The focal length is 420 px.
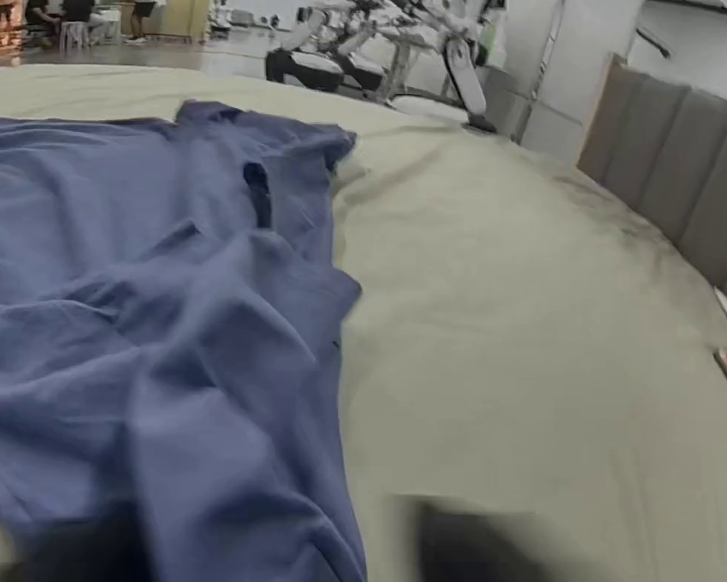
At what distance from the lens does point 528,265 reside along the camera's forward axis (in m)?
0.400

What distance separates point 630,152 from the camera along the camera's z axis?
3.075 feet

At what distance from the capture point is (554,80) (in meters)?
2.901

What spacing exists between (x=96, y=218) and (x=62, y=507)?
8.37 inches

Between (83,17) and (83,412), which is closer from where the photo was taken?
(83,412)

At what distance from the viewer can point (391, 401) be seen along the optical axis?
0.659 feet

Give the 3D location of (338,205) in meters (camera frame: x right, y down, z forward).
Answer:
(-0.021, -0.076, 0.373)

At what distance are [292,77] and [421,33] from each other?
1.281 metres

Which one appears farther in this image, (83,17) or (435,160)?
(83,17)

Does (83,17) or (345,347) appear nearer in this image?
(345,347)

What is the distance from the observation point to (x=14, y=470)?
93 millimetres

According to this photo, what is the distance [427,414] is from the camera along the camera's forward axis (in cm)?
20.1

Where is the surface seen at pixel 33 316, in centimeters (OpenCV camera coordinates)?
(-13.5, 0.9, 13.9)

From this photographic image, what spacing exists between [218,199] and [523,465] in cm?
25.5

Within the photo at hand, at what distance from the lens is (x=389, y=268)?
307mm

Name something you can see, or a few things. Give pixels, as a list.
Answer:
- shirt (60,292)

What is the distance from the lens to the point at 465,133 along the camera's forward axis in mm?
1017

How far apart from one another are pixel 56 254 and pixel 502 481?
0.893 ft
